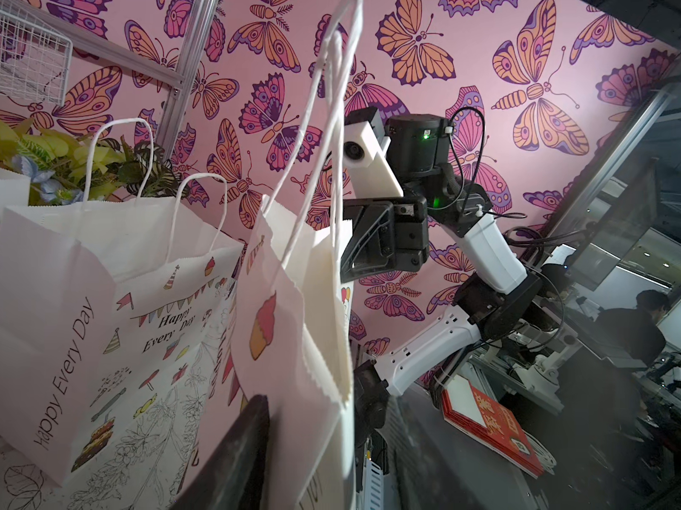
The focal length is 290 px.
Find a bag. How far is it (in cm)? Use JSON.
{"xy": [118, 341], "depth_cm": 28.7}
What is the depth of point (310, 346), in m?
0.08
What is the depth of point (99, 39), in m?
0.54
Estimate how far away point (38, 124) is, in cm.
53.6
